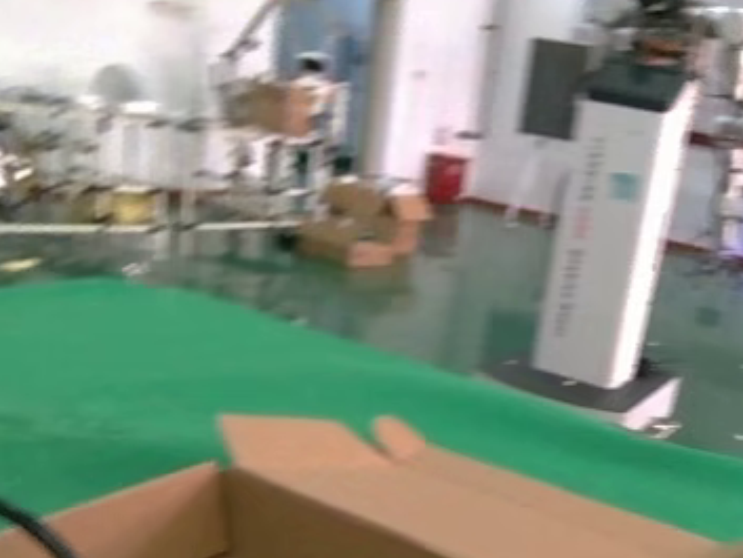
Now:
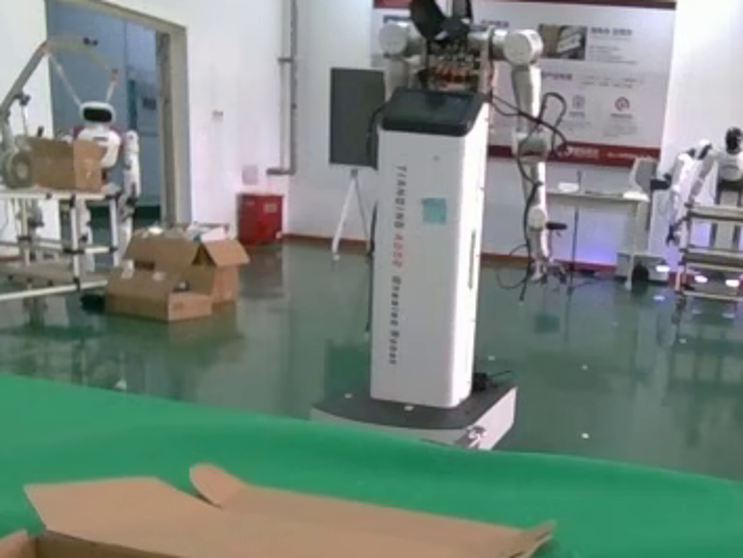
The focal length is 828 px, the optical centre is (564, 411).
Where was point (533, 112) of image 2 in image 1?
[738, 95]
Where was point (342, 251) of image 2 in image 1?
[518, 219]
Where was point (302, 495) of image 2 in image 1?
[482, 465]
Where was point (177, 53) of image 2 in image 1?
[393, 12]
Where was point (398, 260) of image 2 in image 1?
[582, 233]
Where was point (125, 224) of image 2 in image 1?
[321, 170]
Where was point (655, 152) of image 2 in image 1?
out of view
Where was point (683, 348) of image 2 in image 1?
out of view
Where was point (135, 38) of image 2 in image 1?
out of view
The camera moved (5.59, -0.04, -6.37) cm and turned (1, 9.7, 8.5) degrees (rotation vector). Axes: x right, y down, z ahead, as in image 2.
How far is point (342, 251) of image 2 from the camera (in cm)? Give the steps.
Match in image 1: (518, 219)
Lens distortion: small
With the camera's turn undone = (518, 219) rotated by (-1, -9.7, -8.5) degrees = (348, 249)
Parallax in x = 348 − 342 = 6 px, too small to triangulate
Depth ≈ 678.9 cm
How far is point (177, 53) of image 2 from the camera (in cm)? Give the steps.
Match in image 1: (393, 12)
Lens distortion: small
With the camera's turn undone = (393, 12) rotated by (-1, -9.7, -8.5) degrees = (182, 49)
Parallax in x = 182 − 177 = 5 px, too small to triangulate
Depth ≈ 592.5 cm
